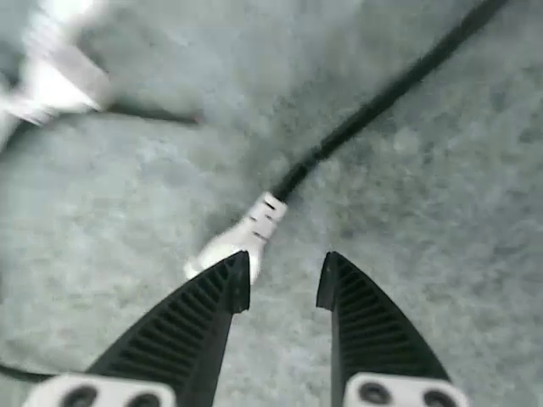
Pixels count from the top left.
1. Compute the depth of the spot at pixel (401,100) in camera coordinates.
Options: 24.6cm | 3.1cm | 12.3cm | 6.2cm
12.3cm
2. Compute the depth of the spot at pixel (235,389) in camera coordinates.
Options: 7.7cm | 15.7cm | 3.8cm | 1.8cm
15.7cm
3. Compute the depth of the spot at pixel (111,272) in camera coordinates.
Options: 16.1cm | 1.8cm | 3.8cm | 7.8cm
16.1cm
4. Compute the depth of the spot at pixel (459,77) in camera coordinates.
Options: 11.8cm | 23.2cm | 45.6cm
11.8cm
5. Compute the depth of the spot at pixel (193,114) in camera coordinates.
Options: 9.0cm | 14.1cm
14.1cm
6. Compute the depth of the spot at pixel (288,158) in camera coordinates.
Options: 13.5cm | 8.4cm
13.5cm
